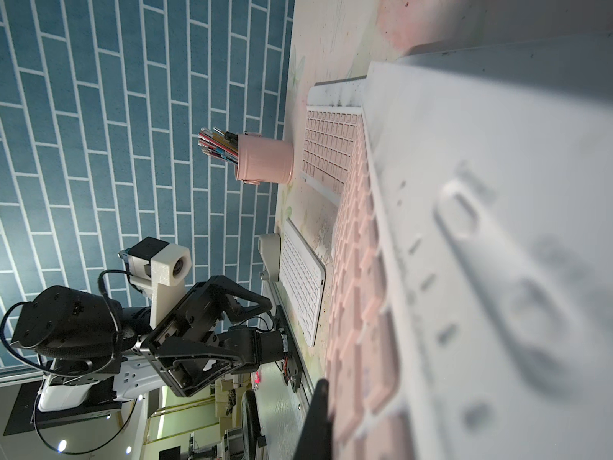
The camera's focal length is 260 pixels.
Which is the closer of the two, pixel [186, 45] or pixel [242, 295]?
Answer:
Pixel [242, 295].
Can you tell if pixel [149, 210] is closer to the camera than pixel [112, 106]? Yes or no?
Answer:
No.
Need depth of pixel [36, 101] from the camera. Roughly is fine. Spell it out.
Answer:
Fifty-six centimetres.
Find the distance between pixel [43, 420] and the camera. Roughly is fine. Spell it out.
Answer:
Forty-three centimetres.
I want to know how far pixel [169, 234] is from the camera. Roughly is fine. Spell it out.
Answer:
Seventy-two centimetres.
